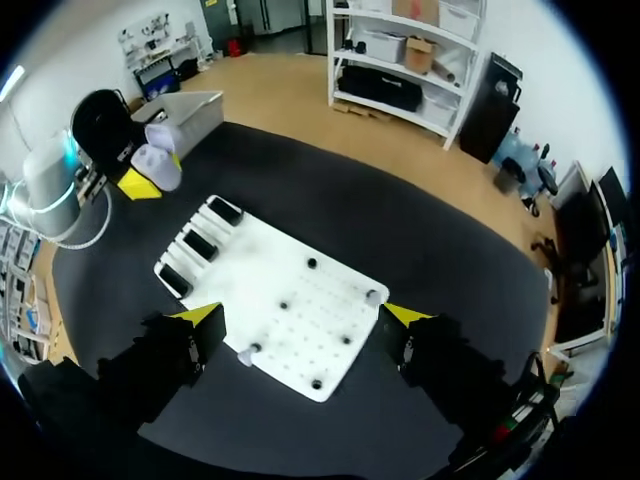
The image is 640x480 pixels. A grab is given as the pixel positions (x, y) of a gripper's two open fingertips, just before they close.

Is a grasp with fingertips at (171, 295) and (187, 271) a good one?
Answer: Yes

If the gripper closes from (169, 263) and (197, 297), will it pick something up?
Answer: Yes

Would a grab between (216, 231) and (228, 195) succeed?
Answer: Yes

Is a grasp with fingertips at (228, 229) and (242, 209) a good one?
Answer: Yes

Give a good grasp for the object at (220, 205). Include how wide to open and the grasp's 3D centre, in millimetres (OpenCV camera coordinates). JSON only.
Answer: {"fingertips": [[218, 227], [236, 203]], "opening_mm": 45, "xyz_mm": [-116, -26, 290]}

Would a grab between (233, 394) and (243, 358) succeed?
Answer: No

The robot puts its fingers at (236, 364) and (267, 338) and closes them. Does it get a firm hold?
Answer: Yes

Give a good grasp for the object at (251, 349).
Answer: [[237, 347], [267, 358]]

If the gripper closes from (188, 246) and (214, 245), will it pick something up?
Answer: No

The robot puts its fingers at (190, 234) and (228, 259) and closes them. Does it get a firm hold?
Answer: Yes

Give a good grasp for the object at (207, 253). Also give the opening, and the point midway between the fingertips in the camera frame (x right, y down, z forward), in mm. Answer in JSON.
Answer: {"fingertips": [[197, 262], [214, 237]], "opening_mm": 43, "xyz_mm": [-138, 24, 265]}

